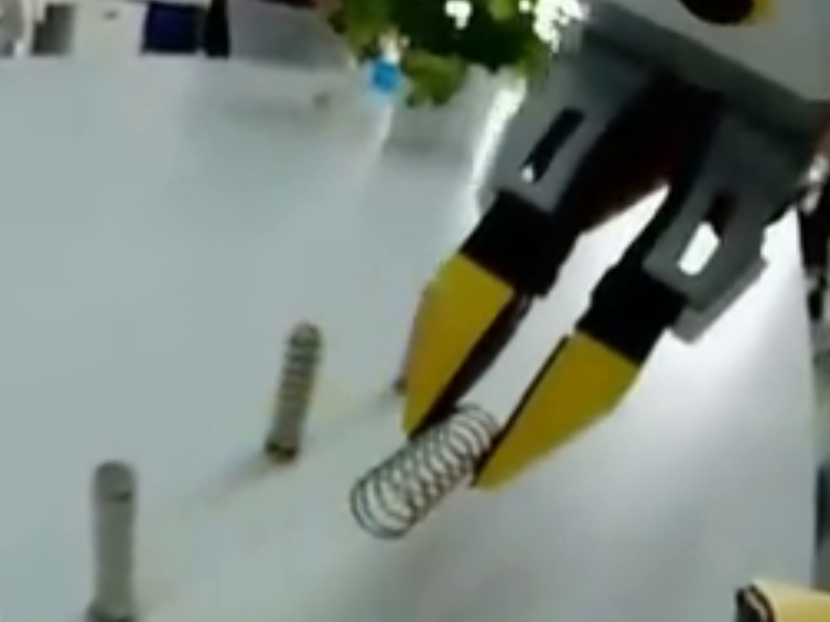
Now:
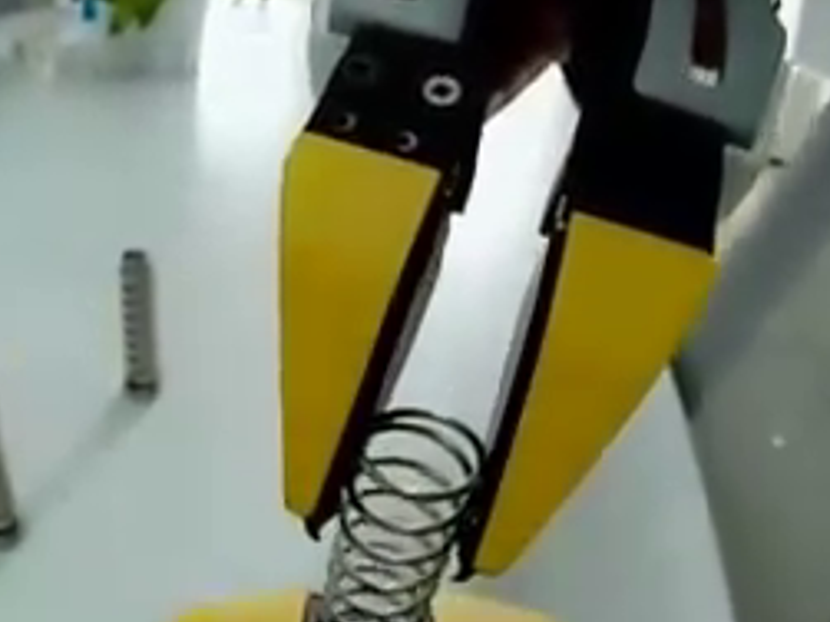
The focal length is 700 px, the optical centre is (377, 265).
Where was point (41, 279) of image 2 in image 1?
[333, 293]
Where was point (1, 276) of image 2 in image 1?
[299, 281]
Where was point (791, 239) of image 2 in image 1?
out of view
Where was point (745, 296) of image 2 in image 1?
out of view
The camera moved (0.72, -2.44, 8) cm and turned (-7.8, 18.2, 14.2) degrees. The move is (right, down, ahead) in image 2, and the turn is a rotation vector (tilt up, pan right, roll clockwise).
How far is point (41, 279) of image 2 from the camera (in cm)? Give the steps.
Same point in image 1: (333, 293)
Lens distortion: too large to triangulate
Estimated depth ≈ 32.7 cm
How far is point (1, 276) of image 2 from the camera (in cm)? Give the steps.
Same point in image 1: (299, 281)
Lens distortion: too large to triangulate
Estimated depth ≈ 32.4 cm
